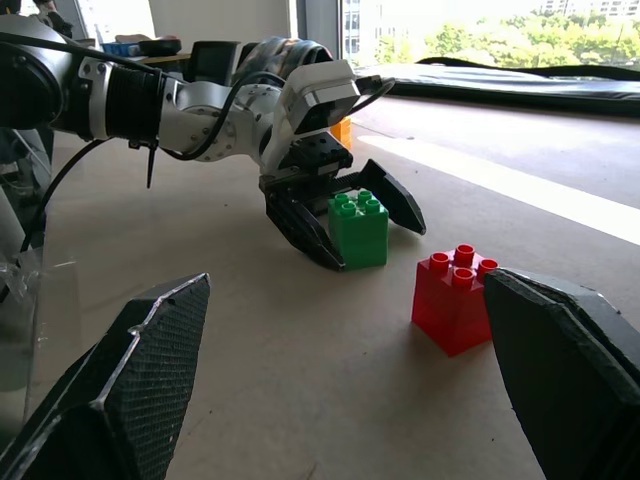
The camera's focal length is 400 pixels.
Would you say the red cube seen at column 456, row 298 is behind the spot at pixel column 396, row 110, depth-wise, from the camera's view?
Nope
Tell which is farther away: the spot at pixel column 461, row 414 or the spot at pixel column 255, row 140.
The spot at pixel column 255, row 140
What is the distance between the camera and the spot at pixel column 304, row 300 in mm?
~229 mm
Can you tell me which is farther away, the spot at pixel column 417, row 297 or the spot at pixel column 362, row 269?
The spot at pixel column 362, row 269
